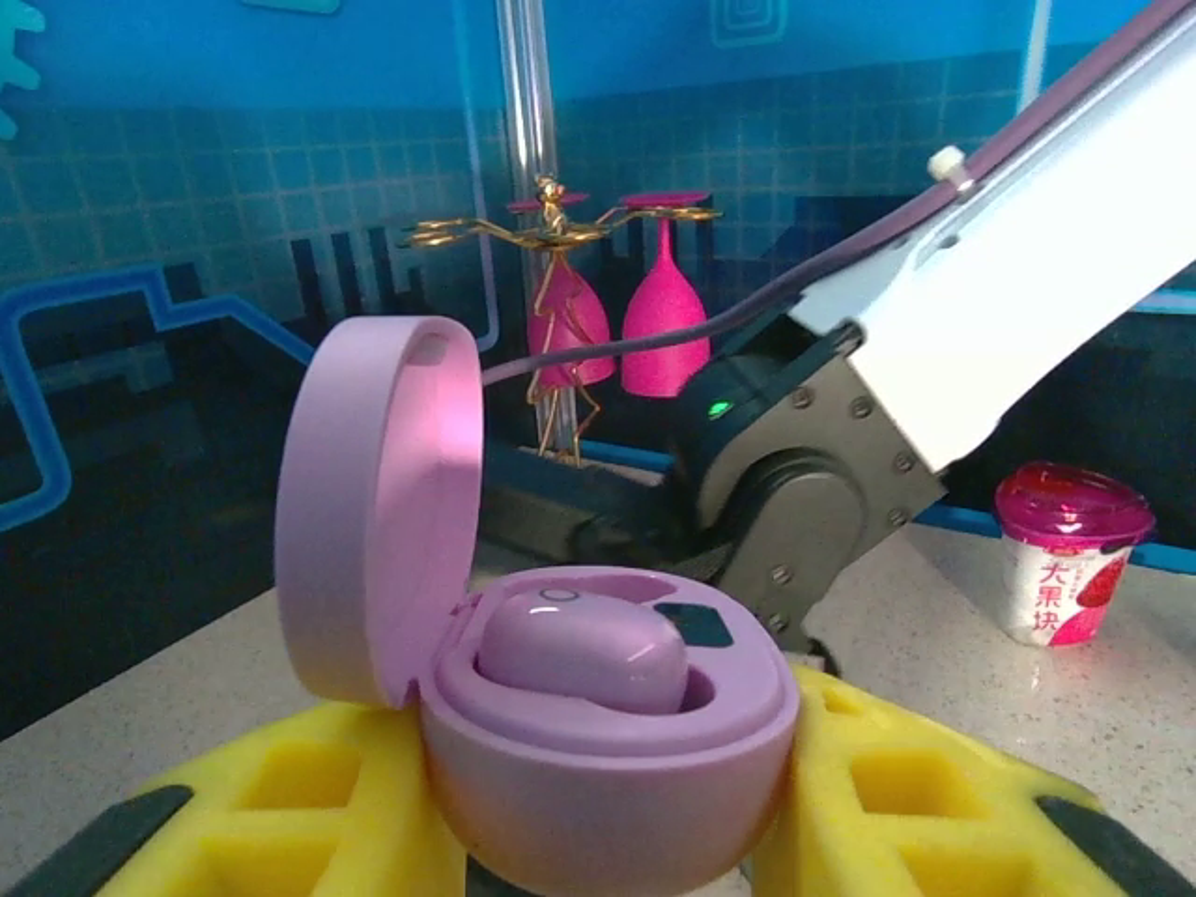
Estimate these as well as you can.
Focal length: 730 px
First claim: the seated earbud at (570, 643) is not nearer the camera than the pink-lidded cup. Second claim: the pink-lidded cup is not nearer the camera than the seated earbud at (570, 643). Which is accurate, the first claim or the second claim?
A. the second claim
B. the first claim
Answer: A
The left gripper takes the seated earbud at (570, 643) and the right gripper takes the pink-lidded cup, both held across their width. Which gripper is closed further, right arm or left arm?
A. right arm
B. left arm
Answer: B
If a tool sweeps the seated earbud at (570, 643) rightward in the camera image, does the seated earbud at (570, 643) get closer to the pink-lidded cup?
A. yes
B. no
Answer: A
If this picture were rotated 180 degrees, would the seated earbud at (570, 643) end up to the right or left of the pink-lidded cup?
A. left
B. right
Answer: B
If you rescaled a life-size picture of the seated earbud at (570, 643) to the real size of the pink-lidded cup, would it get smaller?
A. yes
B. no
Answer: B
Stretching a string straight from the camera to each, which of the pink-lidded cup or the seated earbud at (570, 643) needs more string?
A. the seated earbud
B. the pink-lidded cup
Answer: B
